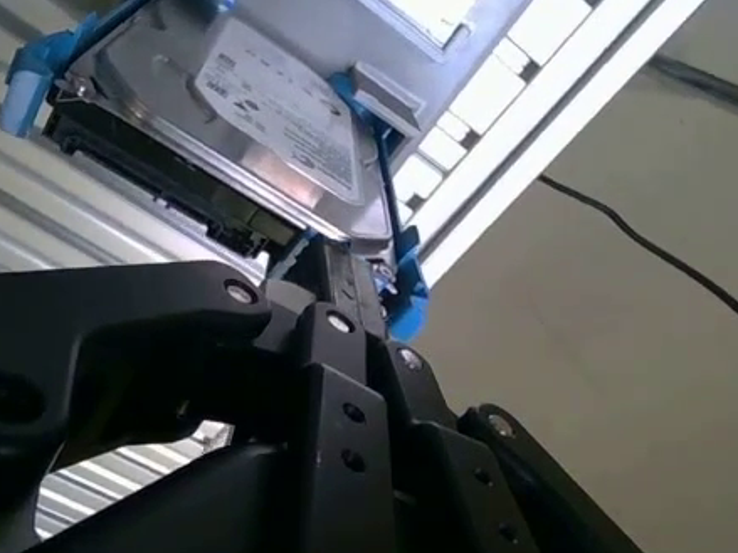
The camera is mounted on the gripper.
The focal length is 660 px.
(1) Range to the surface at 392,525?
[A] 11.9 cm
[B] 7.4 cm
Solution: B
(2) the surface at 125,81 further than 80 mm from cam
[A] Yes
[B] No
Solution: A
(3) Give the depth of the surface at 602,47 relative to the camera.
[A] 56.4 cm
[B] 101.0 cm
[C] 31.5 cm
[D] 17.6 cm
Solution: C
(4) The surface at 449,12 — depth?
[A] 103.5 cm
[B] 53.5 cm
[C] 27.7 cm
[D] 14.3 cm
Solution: C
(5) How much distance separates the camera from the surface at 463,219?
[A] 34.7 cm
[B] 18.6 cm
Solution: A
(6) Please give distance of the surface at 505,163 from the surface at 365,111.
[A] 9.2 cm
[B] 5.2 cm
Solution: A
